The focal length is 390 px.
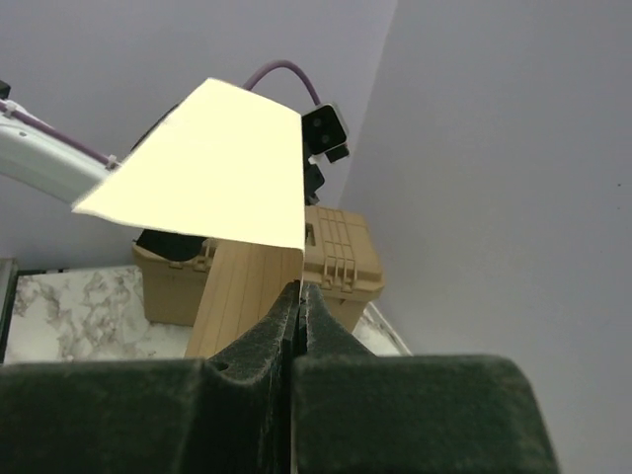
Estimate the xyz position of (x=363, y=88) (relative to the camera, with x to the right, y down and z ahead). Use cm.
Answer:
(10.7, -36.2, 92.4)

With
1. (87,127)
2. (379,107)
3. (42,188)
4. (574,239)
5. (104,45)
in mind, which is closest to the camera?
(42,188)

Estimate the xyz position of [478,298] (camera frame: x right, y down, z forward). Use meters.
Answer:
(0.292, 0.108, 0.706)

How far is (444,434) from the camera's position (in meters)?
0.030

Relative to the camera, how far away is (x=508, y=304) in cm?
65.5

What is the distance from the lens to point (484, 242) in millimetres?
690

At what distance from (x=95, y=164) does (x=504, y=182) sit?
599 mm

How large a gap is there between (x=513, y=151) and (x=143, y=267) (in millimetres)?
640

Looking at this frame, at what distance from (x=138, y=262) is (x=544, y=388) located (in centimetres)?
68.6

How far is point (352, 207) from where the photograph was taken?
3.421ft

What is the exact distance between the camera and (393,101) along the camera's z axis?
875 millimetres

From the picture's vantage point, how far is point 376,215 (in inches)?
37.52

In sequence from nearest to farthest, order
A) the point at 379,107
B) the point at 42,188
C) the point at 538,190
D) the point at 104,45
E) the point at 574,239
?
the point at 42,188 → the point at 574,239 → the point at 538,190 → the point at 104,45 → the point at 379,107

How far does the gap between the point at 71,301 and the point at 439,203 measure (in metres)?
0.747

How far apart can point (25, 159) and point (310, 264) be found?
0.431 metres

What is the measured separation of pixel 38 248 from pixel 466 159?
883 mm

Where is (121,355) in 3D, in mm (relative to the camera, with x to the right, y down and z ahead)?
(-346, 204, 673)

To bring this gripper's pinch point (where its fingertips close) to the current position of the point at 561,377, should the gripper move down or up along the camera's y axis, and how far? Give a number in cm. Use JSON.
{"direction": "down", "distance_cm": 19.1}

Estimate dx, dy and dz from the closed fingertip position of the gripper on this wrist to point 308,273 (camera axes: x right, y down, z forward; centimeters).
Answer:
(-1.3, 4.0, 54.1)

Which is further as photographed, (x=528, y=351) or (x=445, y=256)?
(x=445, y=256)

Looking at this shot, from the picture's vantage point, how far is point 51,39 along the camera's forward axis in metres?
0.624

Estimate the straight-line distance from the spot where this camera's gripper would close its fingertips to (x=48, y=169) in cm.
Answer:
36.2

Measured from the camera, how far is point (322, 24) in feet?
2.617

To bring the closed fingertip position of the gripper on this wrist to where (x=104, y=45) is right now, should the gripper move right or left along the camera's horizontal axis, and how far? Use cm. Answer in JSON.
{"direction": "left", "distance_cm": 36.4}

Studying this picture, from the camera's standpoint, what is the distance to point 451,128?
0.737 meters

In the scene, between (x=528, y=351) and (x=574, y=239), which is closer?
(x=574, y=239)

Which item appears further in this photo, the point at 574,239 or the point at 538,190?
the point at 538,190
